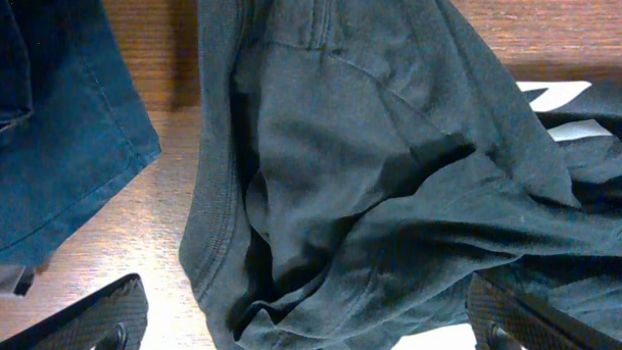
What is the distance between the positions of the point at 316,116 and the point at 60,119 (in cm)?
10.0

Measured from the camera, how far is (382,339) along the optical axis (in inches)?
8.56

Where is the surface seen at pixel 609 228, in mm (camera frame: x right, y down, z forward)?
(163, 29, 181)

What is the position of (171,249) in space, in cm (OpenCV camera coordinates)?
(-8.7, 4.6, 20.5)

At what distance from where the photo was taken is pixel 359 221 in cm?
17.8

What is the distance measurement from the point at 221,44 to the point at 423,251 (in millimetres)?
147

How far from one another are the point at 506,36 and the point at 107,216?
24.4cm

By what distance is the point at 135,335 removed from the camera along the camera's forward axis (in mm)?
89

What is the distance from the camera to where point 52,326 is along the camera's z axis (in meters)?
0.06

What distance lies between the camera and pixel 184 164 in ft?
0.61

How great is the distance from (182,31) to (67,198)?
0.305ft

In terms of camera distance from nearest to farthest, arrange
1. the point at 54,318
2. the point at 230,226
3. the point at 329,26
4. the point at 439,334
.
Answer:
the point at 54,318 < the point at 329,26 < the point at 230,226 < the point at 439,334

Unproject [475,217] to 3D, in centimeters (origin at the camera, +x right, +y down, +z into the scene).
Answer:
(9.0, 2.4, 18.2)

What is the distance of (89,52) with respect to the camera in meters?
0.11

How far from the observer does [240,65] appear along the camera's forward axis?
0.491 feet

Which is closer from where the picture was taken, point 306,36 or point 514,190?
point 306,36

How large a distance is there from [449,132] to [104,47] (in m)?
0.15

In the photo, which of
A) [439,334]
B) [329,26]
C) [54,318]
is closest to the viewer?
[54,318]

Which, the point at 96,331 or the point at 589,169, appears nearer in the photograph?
the point at 96,331

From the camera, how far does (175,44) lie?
0.16m

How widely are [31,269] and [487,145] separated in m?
0.28

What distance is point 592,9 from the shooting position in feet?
0.56

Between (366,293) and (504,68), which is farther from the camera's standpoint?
(366,293)
